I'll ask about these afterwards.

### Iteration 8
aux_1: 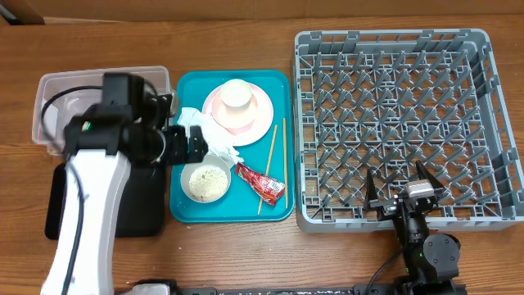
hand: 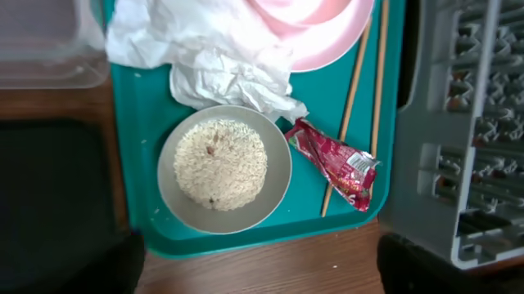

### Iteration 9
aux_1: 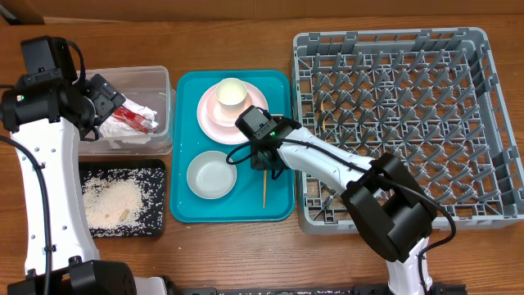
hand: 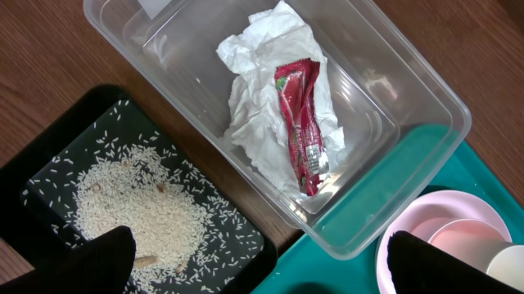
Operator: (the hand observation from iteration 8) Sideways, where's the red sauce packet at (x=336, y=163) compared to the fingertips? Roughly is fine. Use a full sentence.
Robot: The horizontal offset in the image from the tool tip to the red sauce packet at (x=336, y=163) is 8 centimeters right.
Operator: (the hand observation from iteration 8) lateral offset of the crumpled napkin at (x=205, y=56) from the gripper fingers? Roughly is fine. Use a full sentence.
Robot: The left/right gap between the gripper fingers and the crumpled napkin at (x=205, y=56) measures 4 centimeters left.
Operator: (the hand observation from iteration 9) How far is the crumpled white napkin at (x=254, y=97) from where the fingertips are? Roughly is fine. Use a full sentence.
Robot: The Euclidean distance from the gripper fingertips to the crumpled white napkin at (x=254, y=97) is 20 centimeters.
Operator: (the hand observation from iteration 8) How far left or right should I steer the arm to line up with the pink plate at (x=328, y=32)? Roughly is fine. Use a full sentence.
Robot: The off-center distance of the pink plate at (x=328, y=32) from the gripper centerline is 7 centimeters right.
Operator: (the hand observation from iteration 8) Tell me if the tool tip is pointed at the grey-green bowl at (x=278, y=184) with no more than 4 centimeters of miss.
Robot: nope
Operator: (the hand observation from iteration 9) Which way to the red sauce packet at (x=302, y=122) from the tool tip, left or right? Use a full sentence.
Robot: Relative to my fingers, the red sauce packet at (x=302, y=122) is on my right.
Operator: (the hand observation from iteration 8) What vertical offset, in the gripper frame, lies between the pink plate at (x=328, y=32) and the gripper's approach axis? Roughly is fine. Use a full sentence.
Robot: In the wrist camera image, the vertical offset of the pink plate at (x=328, y=32) from the gripper's pointing line is 6 centimeters up.
